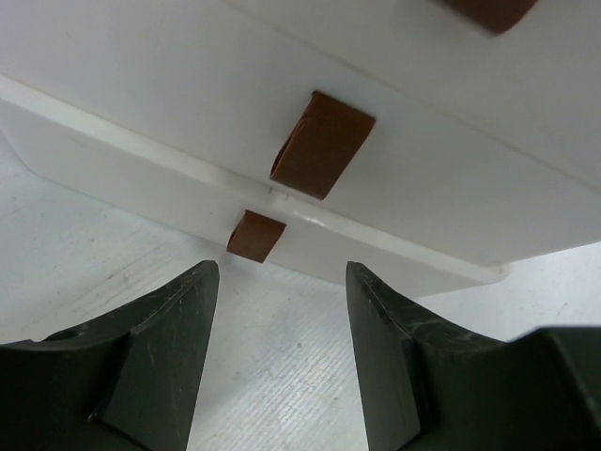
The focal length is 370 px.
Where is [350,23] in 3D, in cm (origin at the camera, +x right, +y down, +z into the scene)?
(1.2, -4.2, 7.4)

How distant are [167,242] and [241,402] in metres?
0.098

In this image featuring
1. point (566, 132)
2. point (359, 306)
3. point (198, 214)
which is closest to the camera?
point (566, 132)

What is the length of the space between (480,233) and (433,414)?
112 mm

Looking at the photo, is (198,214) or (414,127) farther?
(198,214)

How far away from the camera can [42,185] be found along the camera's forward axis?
198mm

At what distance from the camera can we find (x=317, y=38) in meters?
0.079

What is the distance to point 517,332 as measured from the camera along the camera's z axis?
0.934 ft

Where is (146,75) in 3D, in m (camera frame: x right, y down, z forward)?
(-0.042, -0.044, 0.104)

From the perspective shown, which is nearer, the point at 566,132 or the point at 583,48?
the point at 583,48

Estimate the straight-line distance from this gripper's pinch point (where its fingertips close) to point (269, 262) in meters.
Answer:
0.082

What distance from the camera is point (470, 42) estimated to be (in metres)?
0.073

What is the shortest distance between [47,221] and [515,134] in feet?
0.704

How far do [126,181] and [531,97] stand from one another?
15.4 centimetres

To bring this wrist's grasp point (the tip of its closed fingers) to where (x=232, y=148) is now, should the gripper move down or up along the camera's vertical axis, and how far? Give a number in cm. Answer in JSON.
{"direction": "up", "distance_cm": 4.5}

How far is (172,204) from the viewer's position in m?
0.176

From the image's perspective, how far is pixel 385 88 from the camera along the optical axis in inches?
3.53

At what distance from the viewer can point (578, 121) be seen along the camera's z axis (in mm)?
89

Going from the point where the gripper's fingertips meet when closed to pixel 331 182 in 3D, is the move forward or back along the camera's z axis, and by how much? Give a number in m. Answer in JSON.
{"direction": "back", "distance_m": 0.026}

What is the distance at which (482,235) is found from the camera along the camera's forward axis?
0.155m

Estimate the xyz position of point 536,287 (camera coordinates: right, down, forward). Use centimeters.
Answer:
(20.4, 4.9, 30.6)

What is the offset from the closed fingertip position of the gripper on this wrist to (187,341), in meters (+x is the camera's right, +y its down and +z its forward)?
(-0.027, 0.017, -0.038)

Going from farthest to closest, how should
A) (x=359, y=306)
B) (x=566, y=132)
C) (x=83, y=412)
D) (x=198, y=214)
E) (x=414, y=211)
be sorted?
(x=198, y=214) > (x=414, y=211) > (x=359, y=306) > (x=566, y=132) > (x=83, y=412)

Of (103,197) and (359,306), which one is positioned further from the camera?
(103,197)

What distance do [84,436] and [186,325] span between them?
0.047 m

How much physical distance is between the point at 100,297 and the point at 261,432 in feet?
0.372

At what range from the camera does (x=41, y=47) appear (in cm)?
10.5
